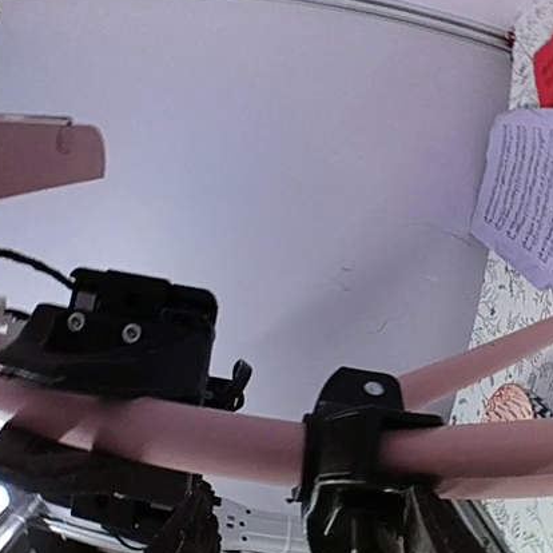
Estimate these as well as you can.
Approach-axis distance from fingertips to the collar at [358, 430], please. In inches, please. That'd be 0.4 in.
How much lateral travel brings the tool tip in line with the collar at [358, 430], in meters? About 0.011 m right, I think.
